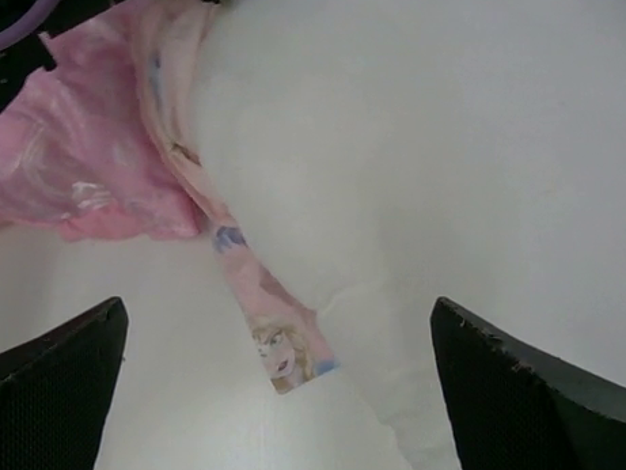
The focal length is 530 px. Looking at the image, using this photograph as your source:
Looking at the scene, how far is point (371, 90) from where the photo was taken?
0.30 metres

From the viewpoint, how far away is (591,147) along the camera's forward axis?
24.7 cm

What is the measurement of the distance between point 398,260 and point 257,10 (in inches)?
7.76

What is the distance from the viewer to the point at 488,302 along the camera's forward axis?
25.0 centimetres

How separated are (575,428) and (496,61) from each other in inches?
9.30

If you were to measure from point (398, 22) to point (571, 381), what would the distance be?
0.847 ft

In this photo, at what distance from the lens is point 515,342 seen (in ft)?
0.37

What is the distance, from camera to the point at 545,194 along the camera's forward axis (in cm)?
24.9

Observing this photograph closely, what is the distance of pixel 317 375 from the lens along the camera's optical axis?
48.1cm

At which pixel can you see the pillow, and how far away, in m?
(467,148), 0.268 m

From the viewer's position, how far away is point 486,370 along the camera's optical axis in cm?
11.0

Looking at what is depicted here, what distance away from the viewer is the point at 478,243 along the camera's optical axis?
256 millimetres

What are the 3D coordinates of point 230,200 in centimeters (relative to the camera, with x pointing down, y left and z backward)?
(-2.3, 5.4, -34.5)

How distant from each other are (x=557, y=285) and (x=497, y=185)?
0.177ft

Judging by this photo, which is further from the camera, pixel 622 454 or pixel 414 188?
pixel 414 188

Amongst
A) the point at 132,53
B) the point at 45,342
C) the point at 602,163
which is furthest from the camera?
the point at 132,53

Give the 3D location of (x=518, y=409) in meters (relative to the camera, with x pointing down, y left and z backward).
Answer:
(0.031, -0.036, -0.096)

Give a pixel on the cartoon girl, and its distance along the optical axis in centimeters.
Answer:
(284, 353), 49.6 centimeters
